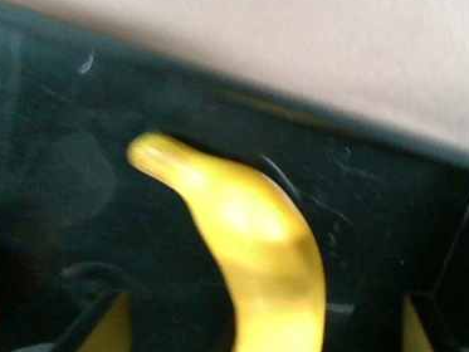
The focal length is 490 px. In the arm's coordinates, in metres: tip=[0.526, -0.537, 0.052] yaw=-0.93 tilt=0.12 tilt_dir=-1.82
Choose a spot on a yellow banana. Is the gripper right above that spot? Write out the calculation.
Yellow banana: at (258, 238)
Spot straight below the gripper: (265, 296)
Offset right in the image ≈ -0.002 m
Offset up in the image ≈ 0.022 m
Image right, in the arm's axes = (cos(yaw), sin(yaw)) = (cos(-0.93), sin(-0.93)) = (0.598, -0.802)
Image up, in the arm's axes = (-sin(yaw), cos(yaw)) = (0.802, 0.598)
Move = offset right × image right + offset up × image up = -0.002 × (0.598, -0.802) + 0.022 × (0.802, 0.598) = (0.016, 0.015) m
New position = tip + move = (0.526, -0.537) + (0.016, 0.015) = (0.542, -0.522) m
Length of the move = √(0.016² + 0.015²) = 0.022 m
Lined up (within 0.02 m)? 0.022 ≥ 0.02, so no
